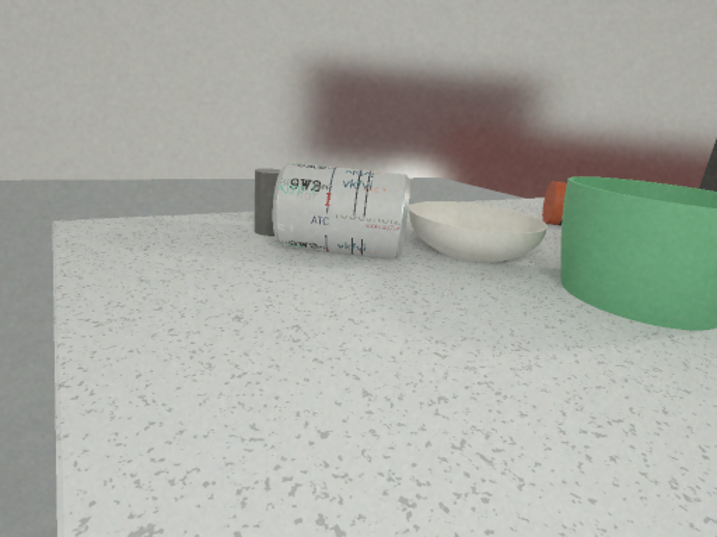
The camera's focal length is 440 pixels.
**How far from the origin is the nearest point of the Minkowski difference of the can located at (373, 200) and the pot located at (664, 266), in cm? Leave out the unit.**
12.2

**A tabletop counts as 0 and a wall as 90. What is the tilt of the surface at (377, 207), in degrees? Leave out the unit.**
69

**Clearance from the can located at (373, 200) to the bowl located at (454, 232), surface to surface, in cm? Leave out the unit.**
0.7

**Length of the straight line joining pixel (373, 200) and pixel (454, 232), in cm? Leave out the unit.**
7.8

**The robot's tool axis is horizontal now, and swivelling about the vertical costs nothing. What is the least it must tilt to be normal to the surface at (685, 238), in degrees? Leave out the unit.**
6

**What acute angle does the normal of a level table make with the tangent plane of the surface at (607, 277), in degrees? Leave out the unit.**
12

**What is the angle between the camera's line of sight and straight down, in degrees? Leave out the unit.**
70

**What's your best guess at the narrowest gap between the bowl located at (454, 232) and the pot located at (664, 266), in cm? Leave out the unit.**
1.7

